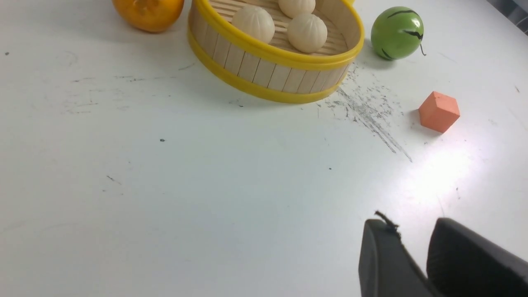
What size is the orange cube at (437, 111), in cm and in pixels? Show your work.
Actual size ≈ 4.9 cm
Edges: (421, 105), (457, 119)
Size in the image = √((457 − 421)² + (119 − 105)²) = 39 px
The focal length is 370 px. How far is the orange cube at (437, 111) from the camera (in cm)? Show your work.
Depth = focal length × actual size ÷ size in the image = 370 × 4.9 ÷ 39 = 46.5 cm
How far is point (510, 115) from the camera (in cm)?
59.9
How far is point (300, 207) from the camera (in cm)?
36.2
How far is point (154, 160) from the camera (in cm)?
34.7
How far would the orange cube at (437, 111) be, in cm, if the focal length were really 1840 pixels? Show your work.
Depth = focal length × actual size ÷ size in the image = 1840 × 4.9 ÷ 39 = 231.2 cm
